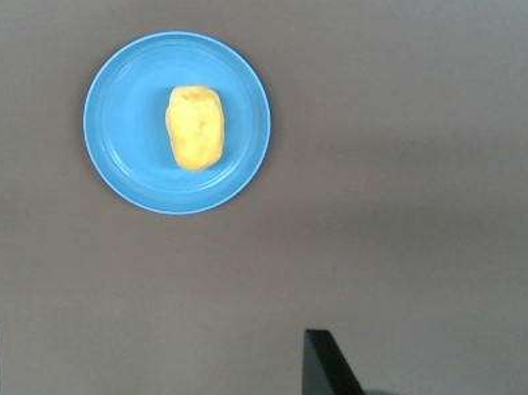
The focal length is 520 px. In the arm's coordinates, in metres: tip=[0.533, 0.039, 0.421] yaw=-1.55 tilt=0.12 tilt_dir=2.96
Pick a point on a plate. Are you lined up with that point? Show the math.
Plate: pixel (128, 145)
Spot straight below the gripper: (184, 126)
Error right in the image ≈ -0.064 m
Error up in the image ≈ -0.031 m
Image right, in the arm's axes = (cos(yaw), sin(yaw)) = (cos(-1.55), sin(-1.55)) = (0.021, -1.000)
Image up, in the arm's axes = (-sin(yaw), cos(yaw)) = (1.000, 0.021)
Move = error right * image right + error up * image up = -0.064 * (0.021, -1.000) + (-0.031) * (1.000, 0.021) = (-0.032, 0.063) m
New position = tip + move = (0.533, 0.039) + (-0.032, 0.063) = (0.501, 0.102) m
Distance to move = sqrt((-0.032)^2 + 0.063^2) = 0.071 m
Lined up (within 0.02 m)? 0.071 >= 0.02, so no
